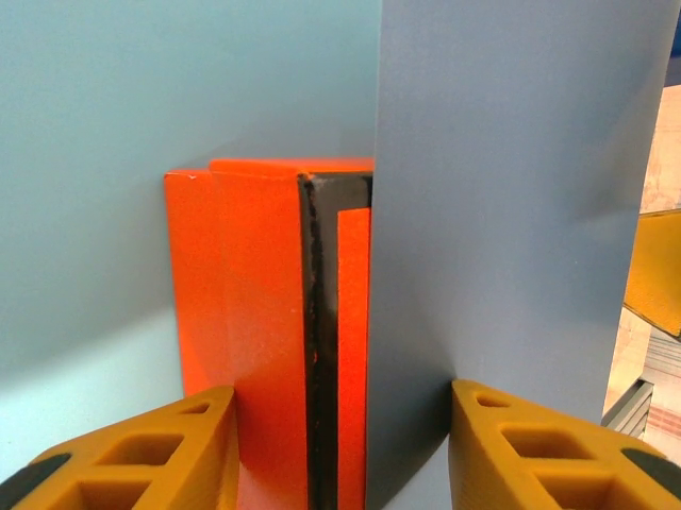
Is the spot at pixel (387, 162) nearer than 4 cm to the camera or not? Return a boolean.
False

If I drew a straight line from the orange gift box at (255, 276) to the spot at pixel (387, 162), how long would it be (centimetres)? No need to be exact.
It's about 3 cm.

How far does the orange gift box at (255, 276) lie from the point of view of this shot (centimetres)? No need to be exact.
7 cm, roughly.

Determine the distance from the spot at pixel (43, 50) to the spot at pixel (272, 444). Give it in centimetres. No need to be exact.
Just about 10 cm.

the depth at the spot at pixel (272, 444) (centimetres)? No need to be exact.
About 8 cm.

